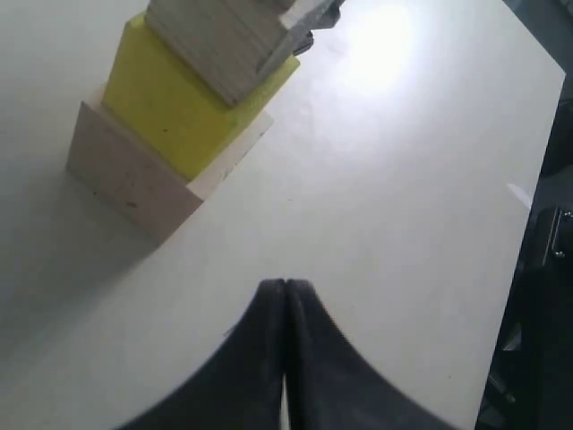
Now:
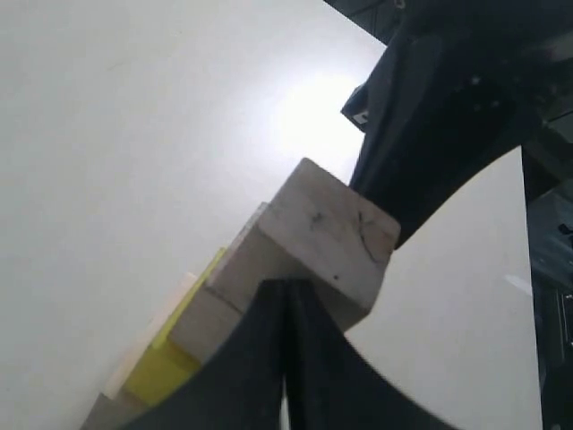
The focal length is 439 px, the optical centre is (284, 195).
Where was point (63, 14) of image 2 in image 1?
out of view
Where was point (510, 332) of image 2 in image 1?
[497, 230]
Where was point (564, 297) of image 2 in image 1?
[562, 214]
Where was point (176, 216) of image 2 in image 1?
hidden
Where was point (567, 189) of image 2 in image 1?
out of view
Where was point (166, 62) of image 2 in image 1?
out of view
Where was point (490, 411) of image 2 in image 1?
[454, 284]
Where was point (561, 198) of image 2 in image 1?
out of view
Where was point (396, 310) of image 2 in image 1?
[387, 176]
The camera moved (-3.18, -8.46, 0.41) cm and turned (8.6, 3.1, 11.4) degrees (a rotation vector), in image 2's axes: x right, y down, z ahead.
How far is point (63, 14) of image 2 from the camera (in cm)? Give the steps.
In image 1: out of view, so can't triangulate
Depth by eye ≈ 48.8 cm
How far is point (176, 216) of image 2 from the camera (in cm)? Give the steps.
In image 1: hidden, so can't triangulate
Depth by eye ≈ 39.4 cm
